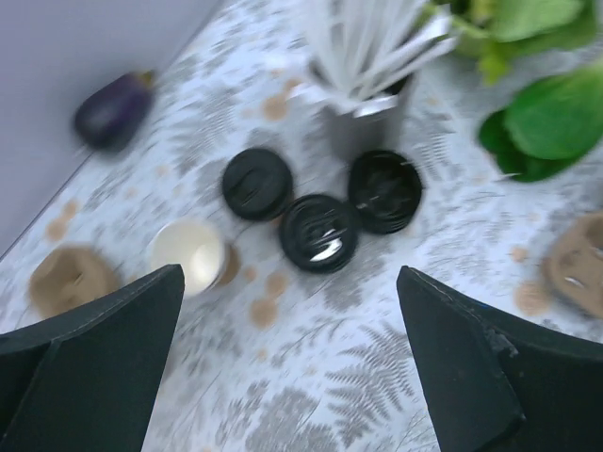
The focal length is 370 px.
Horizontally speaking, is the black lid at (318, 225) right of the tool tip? Yes
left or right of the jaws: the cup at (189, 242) I'm going with left.
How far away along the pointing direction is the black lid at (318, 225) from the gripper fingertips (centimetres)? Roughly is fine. 17cm along the approach axis.
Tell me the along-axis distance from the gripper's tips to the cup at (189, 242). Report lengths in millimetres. Close to 169mm.
